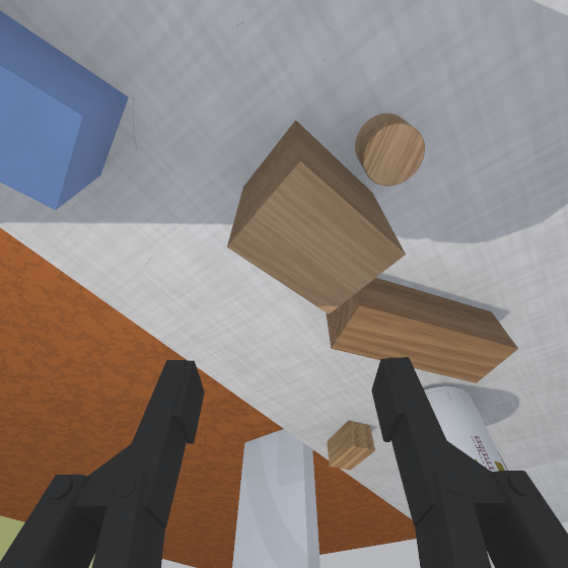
Q1. How far back from the lens is the block @ 312,223 (centimetres)? Number only.
A1. 12.5

Q2. In this image, which is closer: the spot at 328,404 or the cylinder @ 389,149?
A2. cylinder @ 389,149

Q3. which is deeper the spot at 205,441 or the spot at 124,84
A3. spot at 205,441

Q4. How far is the spot at 210,312 from where the picture was taken (centimetres)? Number only.
A4. 24.6

Q5. Is the spot at 111,400 more than 260 centimeters from where the picture was taken? (Y/N)
A5. N

Q6. Tell me the distance from the viewpoint to the spot at 537,108. (Unit: centimetres) Number only.
A6. 15.8

Q7. Give me the range from the camera to the spot at 281,516. (Unit: centimetres) Number only.
A7. 171.5

